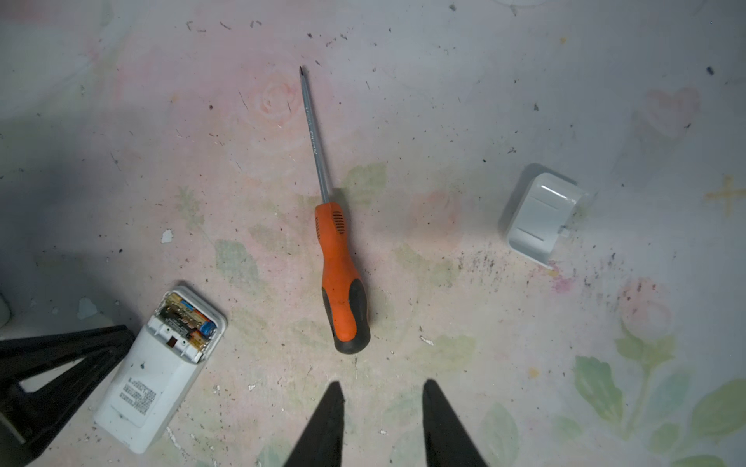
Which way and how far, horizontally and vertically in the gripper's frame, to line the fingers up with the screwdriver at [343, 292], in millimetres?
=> Shift 23 mm to the left and 20 mm down.
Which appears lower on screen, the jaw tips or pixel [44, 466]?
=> In the image, pixel [44, 466] appears lower than the jaw tips.
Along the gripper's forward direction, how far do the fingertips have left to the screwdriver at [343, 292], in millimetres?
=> I'd say 85 mm.
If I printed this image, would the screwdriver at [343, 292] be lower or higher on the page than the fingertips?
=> The screwdriver at [343, 292] is higher in the image.
